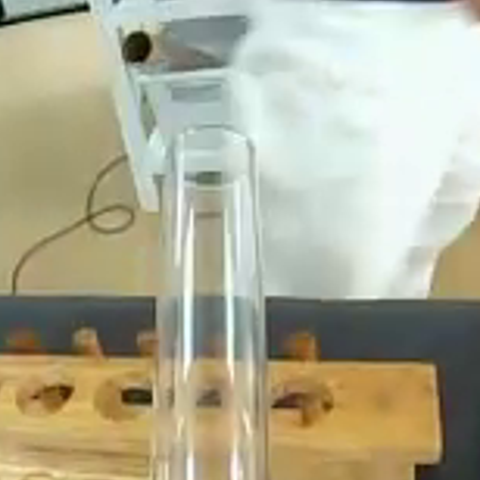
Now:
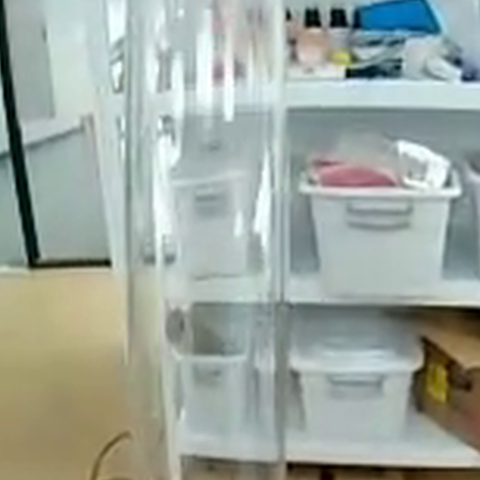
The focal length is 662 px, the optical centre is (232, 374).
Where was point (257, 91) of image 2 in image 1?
moved
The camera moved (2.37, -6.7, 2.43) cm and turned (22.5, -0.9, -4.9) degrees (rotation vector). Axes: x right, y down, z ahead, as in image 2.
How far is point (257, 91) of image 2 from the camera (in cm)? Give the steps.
Match in image 1: it moved, so can't triangulate
Depth by eye ≈ 8.3 cm
